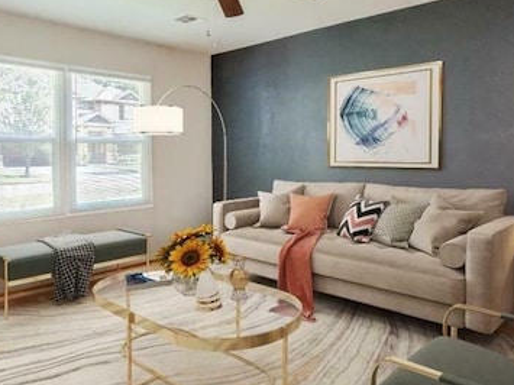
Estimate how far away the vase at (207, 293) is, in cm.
247.1
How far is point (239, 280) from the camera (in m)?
2.539
